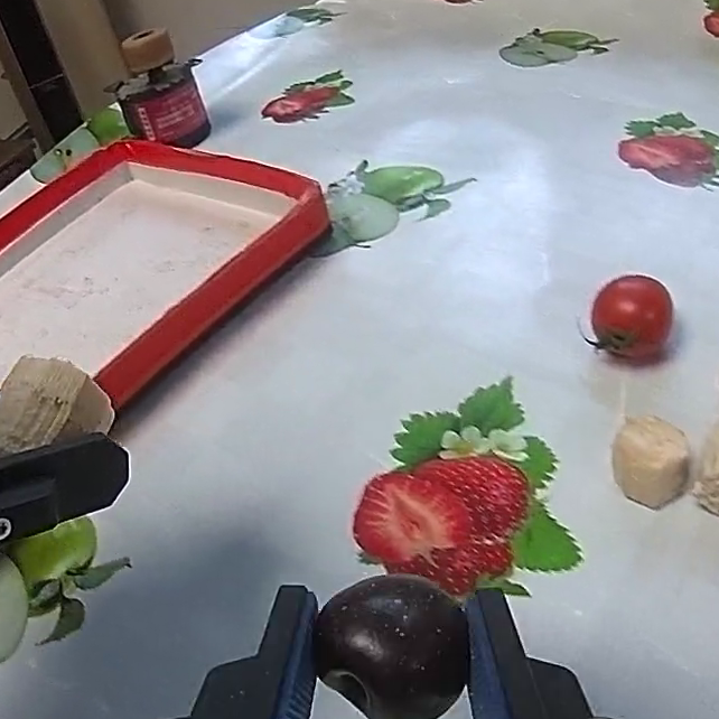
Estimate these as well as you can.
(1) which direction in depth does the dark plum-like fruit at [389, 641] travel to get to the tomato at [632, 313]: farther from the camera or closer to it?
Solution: Farther.
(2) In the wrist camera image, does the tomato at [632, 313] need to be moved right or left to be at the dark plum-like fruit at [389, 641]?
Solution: Left.
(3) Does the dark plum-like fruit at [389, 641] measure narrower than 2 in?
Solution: Yep.
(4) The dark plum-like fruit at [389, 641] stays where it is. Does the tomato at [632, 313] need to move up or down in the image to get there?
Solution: Down.
